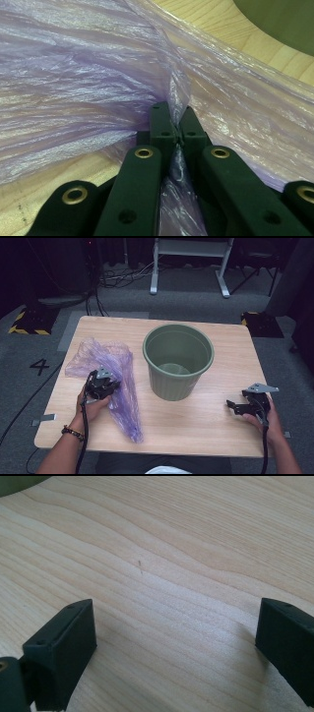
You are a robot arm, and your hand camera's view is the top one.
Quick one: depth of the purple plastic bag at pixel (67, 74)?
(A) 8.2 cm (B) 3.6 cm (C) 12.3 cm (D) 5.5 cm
C
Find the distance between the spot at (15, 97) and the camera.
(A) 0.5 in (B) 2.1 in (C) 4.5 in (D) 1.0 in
C
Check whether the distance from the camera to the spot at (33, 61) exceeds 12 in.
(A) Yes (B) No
B
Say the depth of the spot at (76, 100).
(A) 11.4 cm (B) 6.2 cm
A
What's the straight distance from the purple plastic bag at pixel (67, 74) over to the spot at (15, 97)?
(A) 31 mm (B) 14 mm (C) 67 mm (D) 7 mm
A
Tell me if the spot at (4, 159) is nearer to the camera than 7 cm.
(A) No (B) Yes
A
